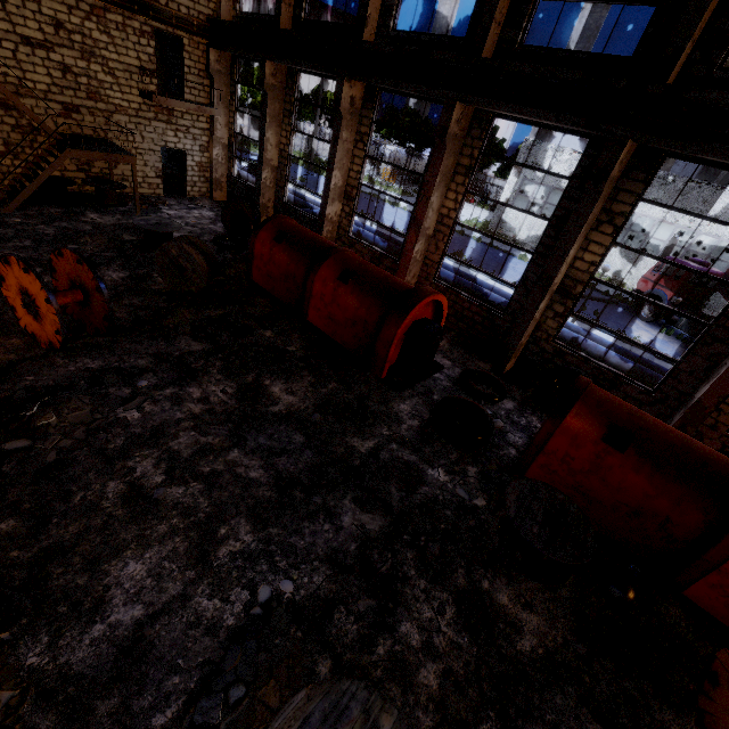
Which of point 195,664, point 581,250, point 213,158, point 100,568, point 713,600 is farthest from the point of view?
point 213,158

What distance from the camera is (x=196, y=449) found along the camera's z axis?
6.46m

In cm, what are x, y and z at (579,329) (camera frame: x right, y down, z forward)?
(843, -136, 1430)

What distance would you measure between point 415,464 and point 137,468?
496cm

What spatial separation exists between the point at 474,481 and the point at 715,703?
4.10 metres

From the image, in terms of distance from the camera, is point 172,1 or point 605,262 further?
point 605,262

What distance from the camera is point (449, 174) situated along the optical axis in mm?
11570

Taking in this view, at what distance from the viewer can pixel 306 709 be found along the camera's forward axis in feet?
11.5

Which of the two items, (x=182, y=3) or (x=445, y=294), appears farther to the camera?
(x=182, y=3)

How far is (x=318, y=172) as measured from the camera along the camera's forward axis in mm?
39938

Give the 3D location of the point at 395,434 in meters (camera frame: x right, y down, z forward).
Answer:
(0.69, 1.55, 8.09)

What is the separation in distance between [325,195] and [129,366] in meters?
10.1

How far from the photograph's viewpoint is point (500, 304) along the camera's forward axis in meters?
15.0

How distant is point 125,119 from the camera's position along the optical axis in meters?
15.8

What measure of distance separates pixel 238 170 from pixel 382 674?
2739cm

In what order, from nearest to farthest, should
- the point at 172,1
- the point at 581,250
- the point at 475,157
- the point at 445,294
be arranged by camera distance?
the point at 581,250, the point at 475,157, the point at 445,294, the point at 172,1

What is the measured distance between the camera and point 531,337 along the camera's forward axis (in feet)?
37.4

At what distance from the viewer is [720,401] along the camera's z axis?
823 centimetres

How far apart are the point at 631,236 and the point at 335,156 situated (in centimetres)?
4312

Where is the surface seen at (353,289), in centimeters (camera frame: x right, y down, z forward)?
(-29, -200, 978)

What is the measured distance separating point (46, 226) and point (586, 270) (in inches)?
675

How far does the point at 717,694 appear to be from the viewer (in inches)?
186
